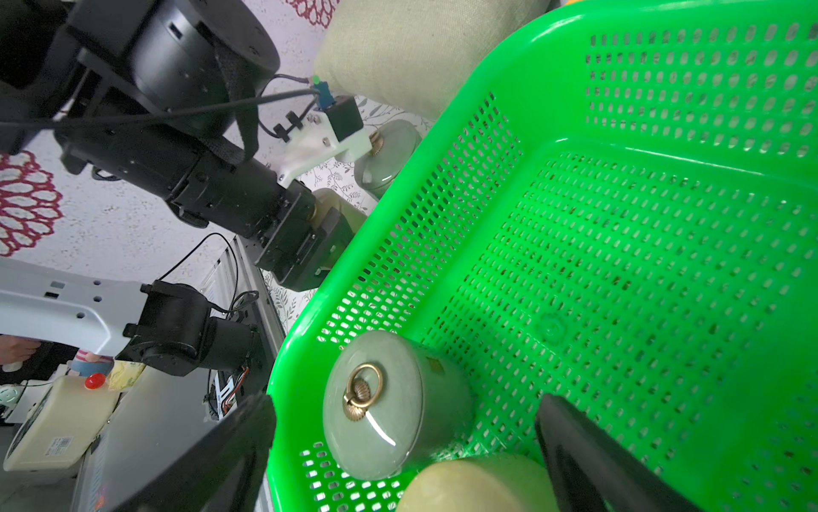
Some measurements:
After the wrist spins the camera 360 degrees about its viewing axis, where does the bright green basket located at (583, 242) appear, right or left?
Answer: right
For the bright green basket located at (583, 242) to come early in a sideways sweep across the picture, which side should the sweep start on, right or left?
Answer: right
